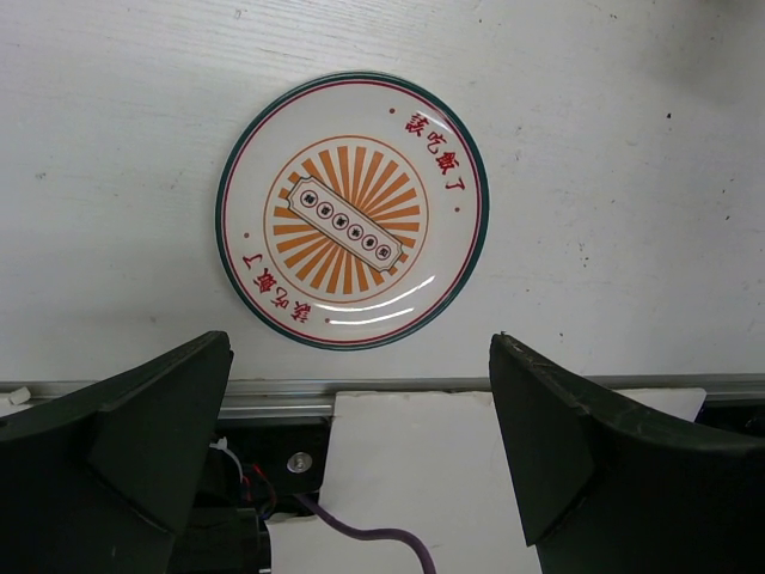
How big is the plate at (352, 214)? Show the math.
Physical span ≈ 17.8 cm
Opposite edges: (352, 73), (352, 348)
Span in pixels = 348 − 73 = 275 px
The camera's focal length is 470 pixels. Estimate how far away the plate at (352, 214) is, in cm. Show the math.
Distance = focal length × physical span / span in pixels = 470 × 17.8 / 275 = 30.4 cm
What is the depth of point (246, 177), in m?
0.281
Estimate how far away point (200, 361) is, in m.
0.127
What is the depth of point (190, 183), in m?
0.285
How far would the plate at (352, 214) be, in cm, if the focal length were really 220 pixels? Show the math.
Distance = focal length × physical span / span in pixels = 220 × 17.8 / 275 = 14.2 cm
